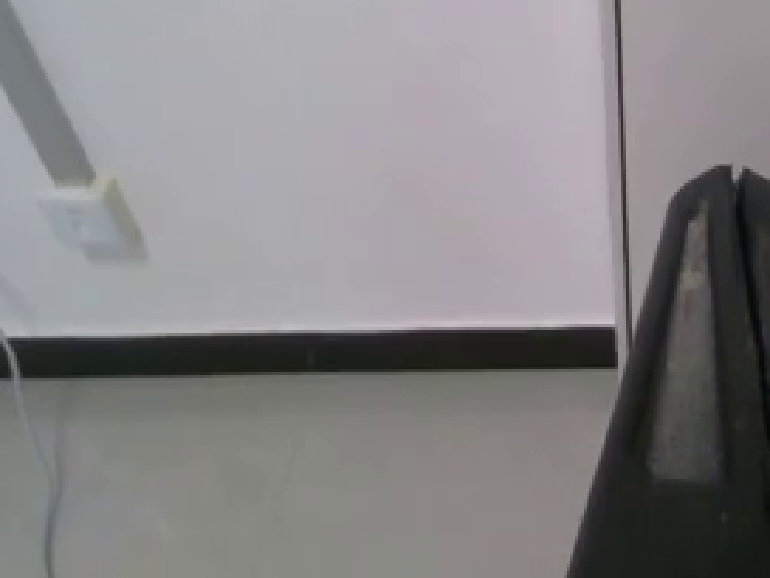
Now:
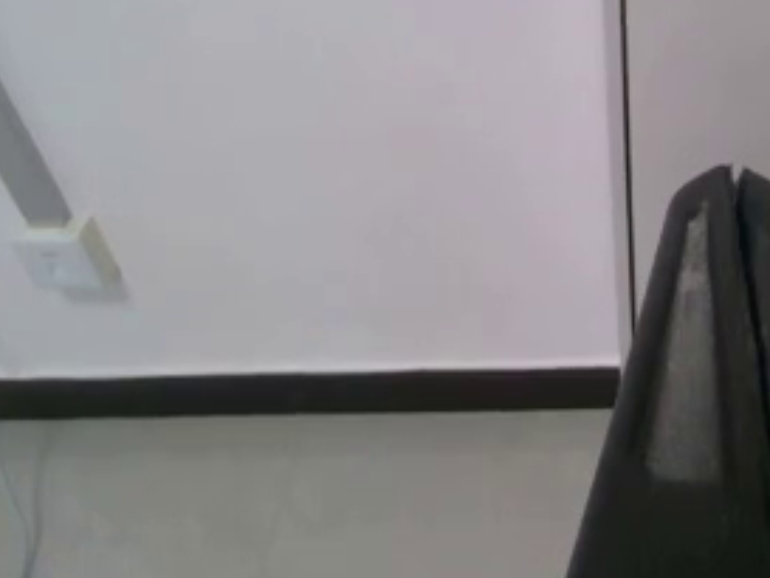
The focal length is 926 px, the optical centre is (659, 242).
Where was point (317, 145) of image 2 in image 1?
[329, 107]
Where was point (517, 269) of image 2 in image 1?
[518, 229]
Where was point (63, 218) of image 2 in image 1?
[87, 178]
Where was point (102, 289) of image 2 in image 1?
[124, 247]
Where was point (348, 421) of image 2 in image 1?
[356, 379]
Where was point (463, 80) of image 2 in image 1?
[468, 44]
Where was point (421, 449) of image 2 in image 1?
[427, 405]
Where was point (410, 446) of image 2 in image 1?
[416, 402]
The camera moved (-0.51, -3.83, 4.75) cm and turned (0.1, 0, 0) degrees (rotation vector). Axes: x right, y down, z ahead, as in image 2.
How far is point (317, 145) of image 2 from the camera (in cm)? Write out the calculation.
In image 1: (329, 107)
Lens distortion: small
With the camera's turn undone = (329, 107) rotated by (-0.1, 0, 0) degrees = (329, 109)
Parallax in y = 109 - 145 = -36 px
Pixels from centre = 109 - 242 = -133 px
Depth = (focal length * move down - pixels from centre * move ahead) / parallax = (926 * (-3.83) - (-133) * 4.75) / (-36) = (-3546.58 - (-631.75)) / (-36) = -2914.83 / (-36) = 81.0 cm
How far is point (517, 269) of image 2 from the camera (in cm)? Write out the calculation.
In image 1: (518, 229)
Lens distortion: small
With the camera's turn undone = (518, 229) rotated by (-0.1, 0, 0) degrees = (518, 231)
Parallax in y = 231 - 269 = -38 px
Pixels from centre = 231 - 242 = -11 px
Depth = (focal length * move down - pixels from centre * move ahead) / parallax = (926 * (-3.83) - (-11) * 4.75) / (-38) = (-3546.58 - (-52.25)) / (-38) = -3494.33 / (-38) = 92.0 cm
